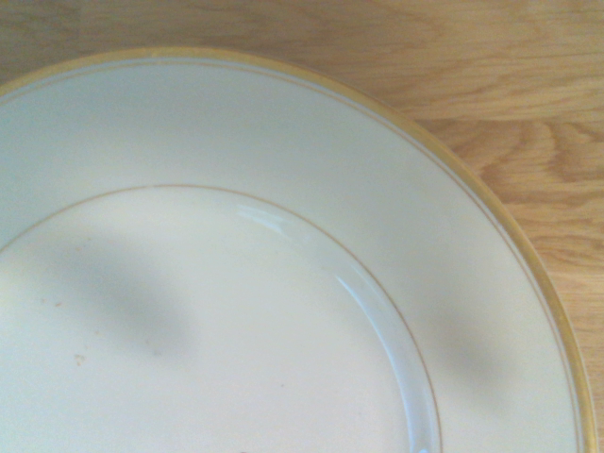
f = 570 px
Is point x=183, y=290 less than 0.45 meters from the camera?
Yes.
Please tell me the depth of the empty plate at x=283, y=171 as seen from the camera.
Around 0.184 meters.
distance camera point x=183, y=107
Around 0.183 meters.
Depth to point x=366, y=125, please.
Around 0.174 meters.
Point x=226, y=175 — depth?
Around 0.189 meters.
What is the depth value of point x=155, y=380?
Around 0.191 meters.
